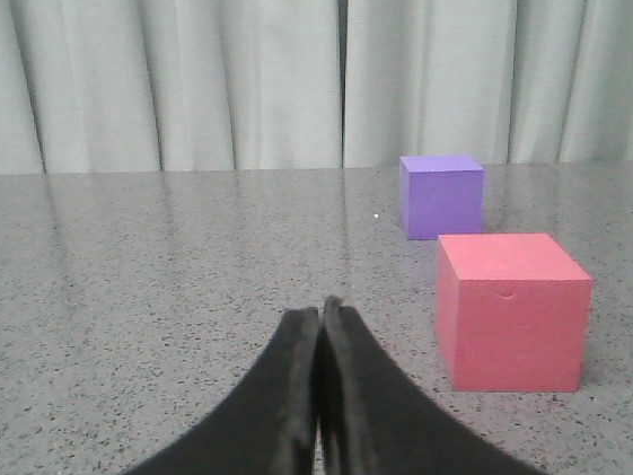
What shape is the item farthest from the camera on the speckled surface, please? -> It is shaped like a cube.
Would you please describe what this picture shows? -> The picture shows a pink block and a purple block on a grey speckled surface, with a pale curtain-like backdrop behind them and a dark, blurry gripper at the bottom edge.
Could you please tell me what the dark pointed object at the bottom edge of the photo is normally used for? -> It appears to be the gripper's fingers, which are normally used for grasping and picking up objects.
Which one is closer up, the point at column 577, row 290 or the purple cube at column 442, row 194? Use a full sentence. -> The point at column 577, row 290 and the purple cube at column 442, row 194 differ in depth, and the closer of them is the point at column 577, row 290.
What is the true 3D distance from the purple cube at column 442, row 194 to the pink cube at column 510, row 310? Roughly is fine. Use a full sentence. -> The Euclidean distance from the purple cube at column 442, row 194 to the pink cube at column 510, row 310 measures 0.20 m.
